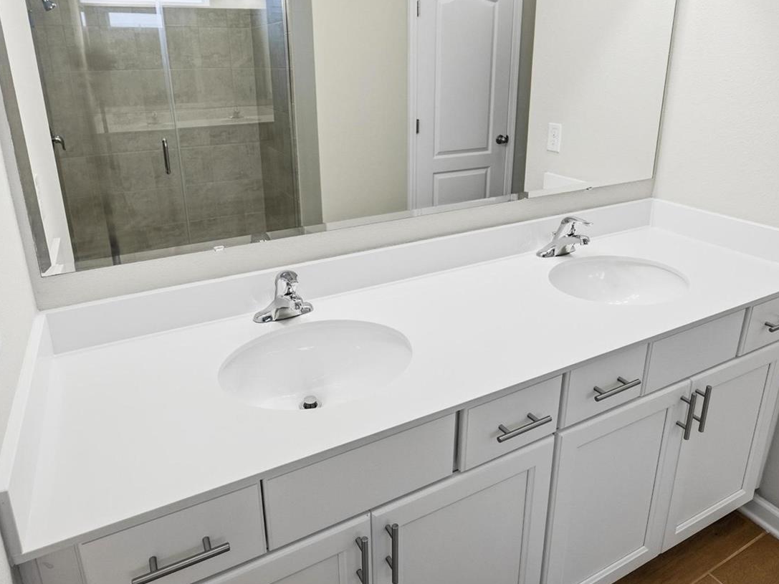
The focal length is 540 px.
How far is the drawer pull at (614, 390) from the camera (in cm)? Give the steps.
Edge pixels: (593, 398), (640, 379)
Actual span ≈ 11.4 cm
Span in pixels = sqrt((640 - 593)^2 + (398 - 379)^2) = 51 px
Distance from the camera = focal length * actual span / span in pixels = 540 * 11.4 / 51 = 120.7 cm
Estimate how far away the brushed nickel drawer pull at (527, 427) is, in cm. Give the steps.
Edge pixels: (496, 440), (550, 416)
Actual span ≈ 12.1 cm
Span in pixels = sqrt((550 - 496)^2 + (440 - 416)^2) = 59 px
Distance from the camera = focal length * actual span / span in pixels = 540 * 12.1 / 59 = 110.7 cm
